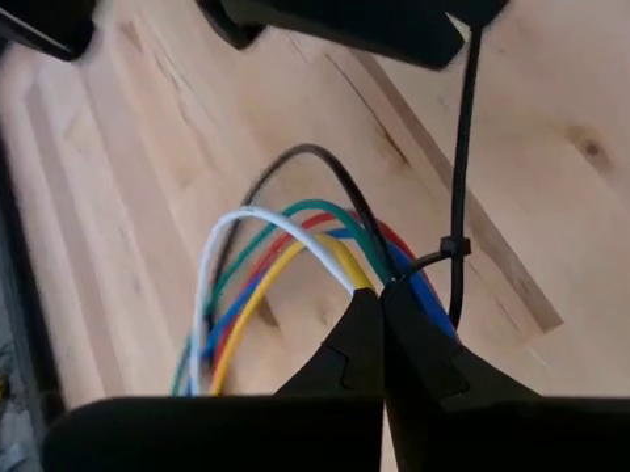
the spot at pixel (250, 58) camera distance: 11.2 in
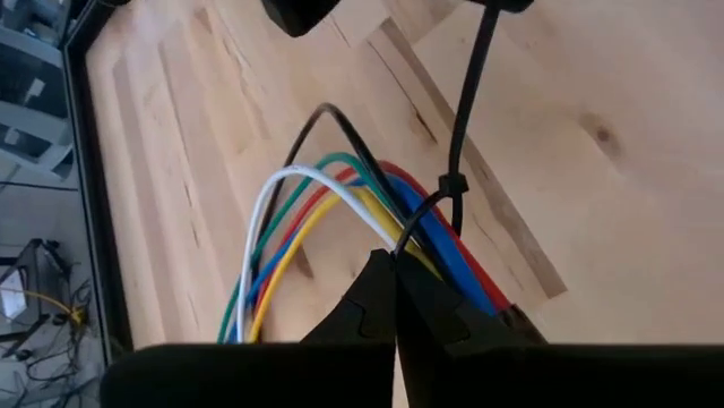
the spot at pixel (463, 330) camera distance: 2.4 in
